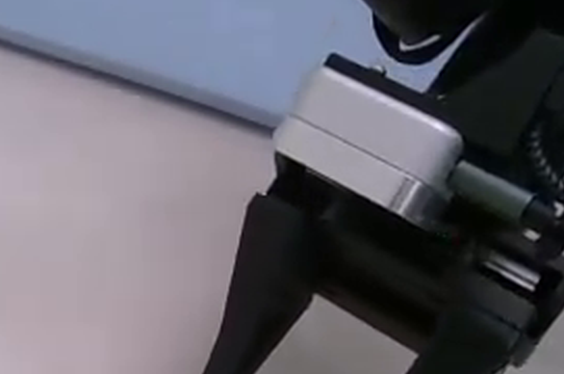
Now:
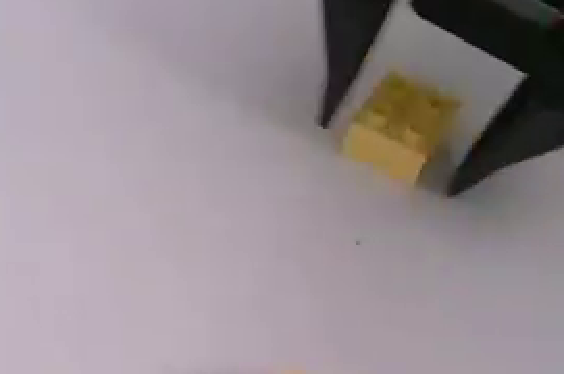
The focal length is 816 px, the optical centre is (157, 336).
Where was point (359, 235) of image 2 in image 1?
out of view
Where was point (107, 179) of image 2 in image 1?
out of view
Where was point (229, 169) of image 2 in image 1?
out of view
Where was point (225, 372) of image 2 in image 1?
out of view
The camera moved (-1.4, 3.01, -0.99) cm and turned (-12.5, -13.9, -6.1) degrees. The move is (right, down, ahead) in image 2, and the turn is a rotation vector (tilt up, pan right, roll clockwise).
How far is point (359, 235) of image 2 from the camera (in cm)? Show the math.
Same point in image 1: out of view, so can't triangulate
Depth by eye ≈ 30.4 cm
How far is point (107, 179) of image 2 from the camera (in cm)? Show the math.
Same point in image 1: out of view, so can't triangulate
Depth by eye ≈ 31.3 cm
